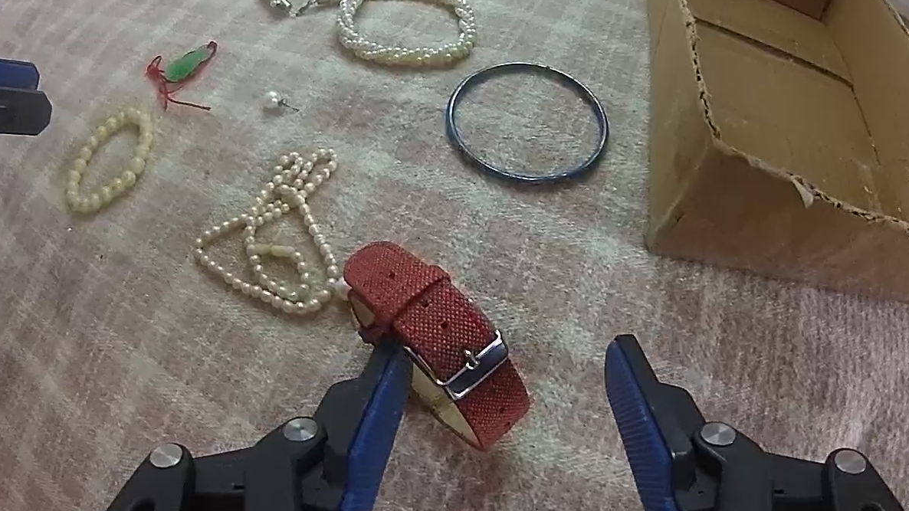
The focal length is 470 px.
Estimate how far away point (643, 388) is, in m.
0.091
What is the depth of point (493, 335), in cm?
11.0
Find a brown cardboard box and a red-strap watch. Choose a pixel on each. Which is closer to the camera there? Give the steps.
Brown cardboard box: at (809, 152), depth ≈ 21.1 cm
Red-strap watch: at (464, 378), depth ≈ 10.5 cm
Comparison: 10.5 < 21.1
Closer to the camera: red-strap watch
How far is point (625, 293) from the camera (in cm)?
16.9
